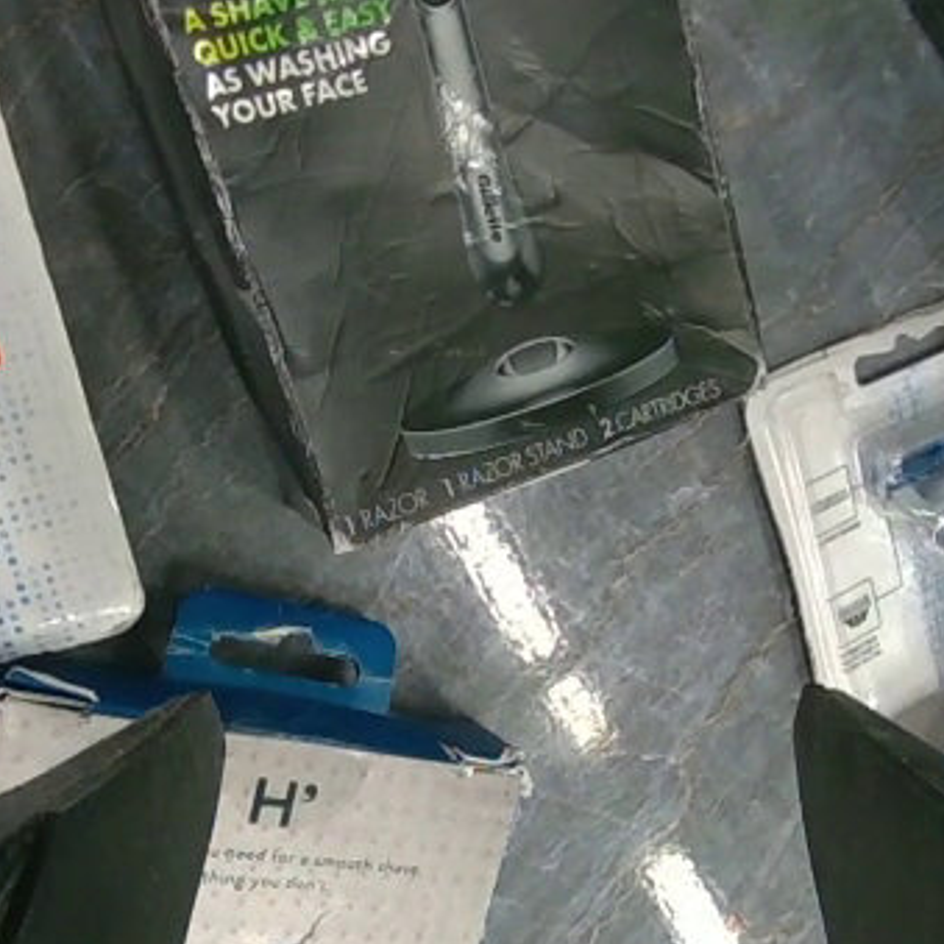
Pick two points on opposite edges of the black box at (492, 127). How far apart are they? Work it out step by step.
True size ~ 9.8 cm
Endpoints: (200, 235), (689, 56)
Apparent size = sqrt((689 - 200)**2 + (235 - 56)**2) = 521 px
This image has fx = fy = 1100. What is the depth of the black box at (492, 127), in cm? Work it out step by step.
Distance from the camera = focal length * true size / apparent size = 1100 * 9.8 / 521 = 20.7 cm
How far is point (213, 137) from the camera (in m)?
0.18
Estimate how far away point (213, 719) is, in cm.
14.7
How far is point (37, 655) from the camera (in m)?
0.22
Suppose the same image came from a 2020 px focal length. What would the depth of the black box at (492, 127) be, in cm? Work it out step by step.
Distance from the camera = focal length * true size / apparent size = 2020 * 9.8 / 521 = 38.0 cm
